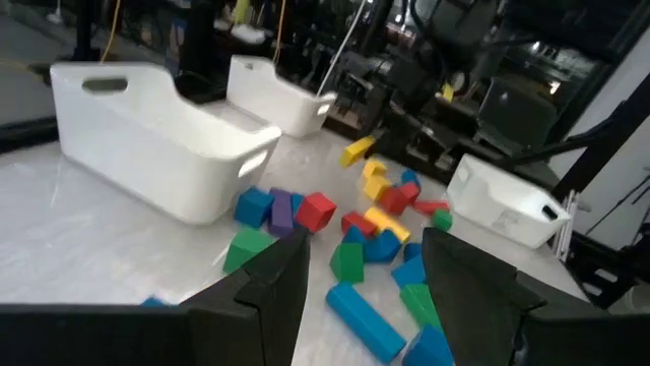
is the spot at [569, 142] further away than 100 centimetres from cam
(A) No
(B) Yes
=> A
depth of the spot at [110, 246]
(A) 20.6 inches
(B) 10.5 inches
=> B
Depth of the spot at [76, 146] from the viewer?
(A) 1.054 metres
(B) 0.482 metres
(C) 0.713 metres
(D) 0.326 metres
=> D
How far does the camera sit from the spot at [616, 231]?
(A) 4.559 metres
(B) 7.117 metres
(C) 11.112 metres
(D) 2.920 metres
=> D
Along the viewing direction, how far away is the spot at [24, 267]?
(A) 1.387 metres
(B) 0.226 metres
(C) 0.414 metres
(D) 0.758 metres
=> B
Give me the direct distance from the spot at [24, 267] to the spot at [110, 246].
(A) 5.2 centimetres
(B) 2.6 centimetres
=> A
